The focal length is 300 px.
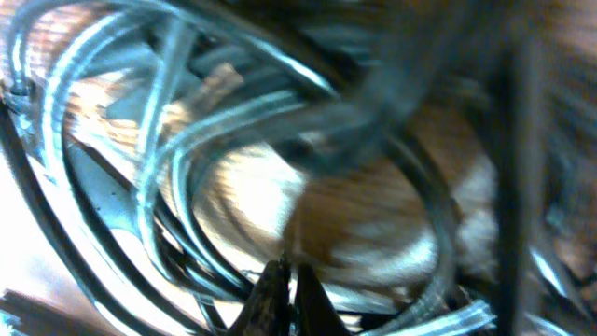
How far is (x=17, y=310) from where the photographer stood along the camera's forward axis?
31.3cm

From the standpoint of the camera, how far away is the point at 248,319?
2.35 inches

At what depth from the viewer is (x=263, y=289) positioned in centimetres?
7.3

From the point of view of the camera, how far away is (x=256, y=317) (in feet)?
0.198

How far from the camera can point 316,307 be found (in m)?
0.065
